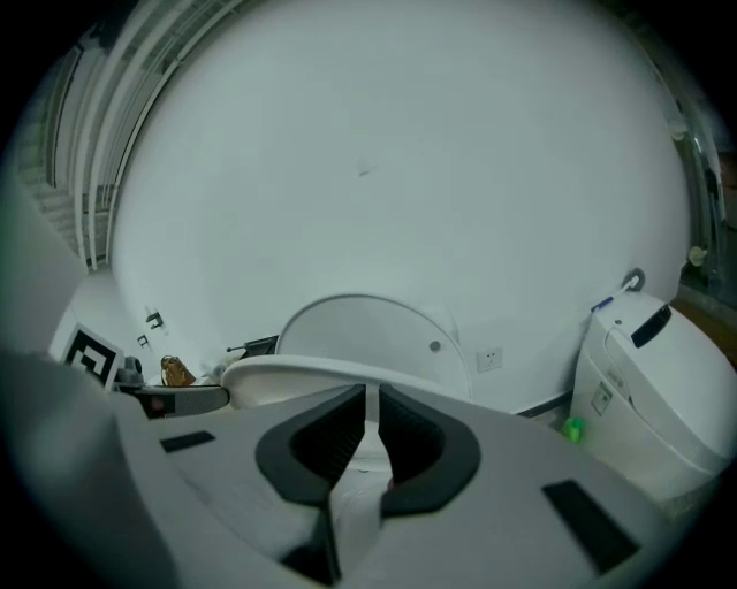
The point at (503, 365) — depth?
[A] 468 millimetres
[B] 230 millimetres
[A]
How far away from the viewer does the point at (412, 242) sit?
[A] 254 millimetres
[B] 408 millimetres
[B]
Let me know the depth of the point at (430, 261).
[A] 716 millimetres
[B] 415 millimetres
[B]
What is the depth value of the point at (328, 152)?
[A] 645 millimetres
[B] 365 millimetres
[B]
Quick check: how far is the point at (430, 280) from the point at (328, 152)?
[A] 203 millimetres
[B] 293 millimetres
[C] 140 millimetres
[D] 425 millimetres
[D]
